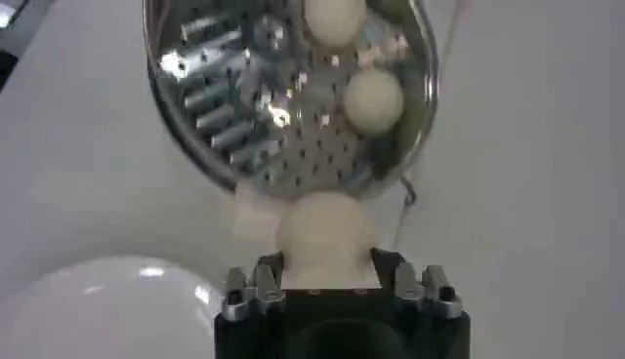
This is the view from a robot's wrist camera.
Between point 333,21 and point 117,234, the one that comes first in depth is point 333,21.
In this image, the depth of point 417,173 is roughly 60.6 cm.
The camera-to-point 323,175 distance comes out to 36.8 cm.
